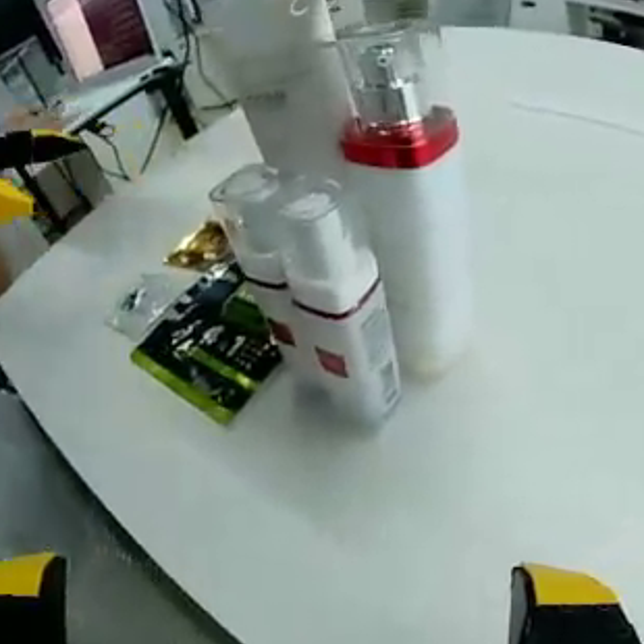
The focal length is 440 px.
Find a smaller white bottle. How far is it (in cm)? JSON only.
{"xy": [331, 266], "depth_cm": 14.2}
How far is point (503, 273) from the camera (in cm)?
24.6
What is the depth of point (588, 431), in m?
0.17
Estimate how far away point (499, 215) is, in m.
0.28
